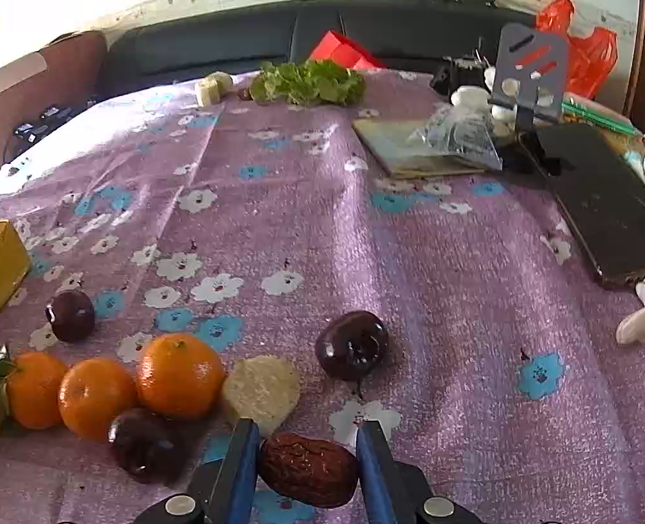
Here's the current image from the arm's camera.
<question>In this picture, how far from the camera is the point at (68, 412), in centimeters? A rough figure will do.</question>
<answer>~12 cm</answer>
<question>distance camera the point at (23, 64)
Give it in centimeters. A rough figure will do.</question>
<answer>~102 cm</answer>
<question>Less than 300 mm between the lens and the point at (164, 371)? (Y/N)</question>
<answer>Y</answer>
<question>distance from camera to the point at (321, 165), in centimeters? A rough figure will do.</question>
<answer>~30 cm</answer>
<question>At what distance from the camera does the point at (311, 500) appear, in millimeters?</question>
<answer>~96 mm</answer>
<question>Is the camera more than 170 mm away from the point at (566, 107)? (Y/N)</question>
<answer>Y</answer>
